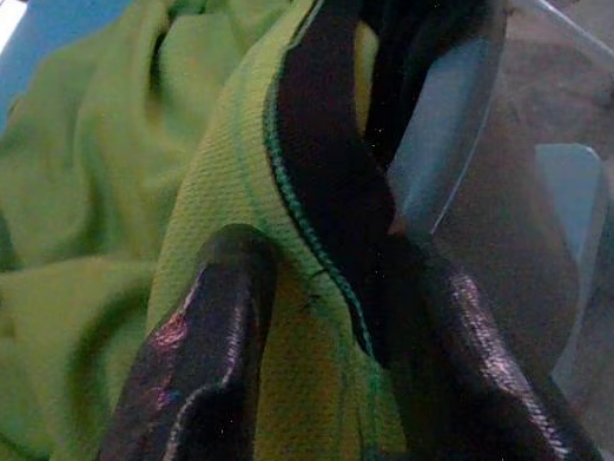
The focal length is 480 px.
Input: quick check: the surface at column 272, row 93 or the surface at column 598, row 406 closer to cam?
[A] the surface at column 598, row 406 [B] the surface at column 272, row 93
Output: B
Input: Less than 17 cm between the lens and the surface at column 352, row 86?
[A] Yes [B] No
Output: A
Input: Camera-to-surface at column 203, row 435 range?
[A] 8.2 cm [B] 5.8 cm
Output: B
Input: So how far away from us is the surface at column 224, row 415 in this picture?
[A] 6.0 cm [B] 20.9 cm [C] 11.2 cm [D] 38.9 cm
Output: A
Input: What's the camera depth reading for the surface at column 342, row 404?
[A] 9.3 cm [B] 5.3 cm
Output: A
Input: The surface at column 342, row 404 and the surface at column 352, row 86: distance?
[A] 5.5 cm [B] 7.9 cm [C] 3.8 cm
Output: B
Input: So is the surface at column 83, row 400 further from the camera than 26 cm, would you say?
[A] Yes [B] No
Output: B
